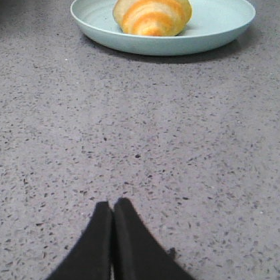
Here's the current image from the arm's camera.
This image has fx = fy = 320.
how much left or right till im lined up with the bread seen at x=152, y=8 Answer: 4.0cm to the right, more or less.
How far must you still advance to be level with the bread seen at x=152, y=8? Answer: Approximately 24.8cm.
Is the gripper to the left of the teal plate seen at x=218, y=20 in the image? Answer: yes
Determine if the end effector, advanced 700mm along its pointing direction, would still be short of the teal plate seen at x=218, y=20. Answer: no
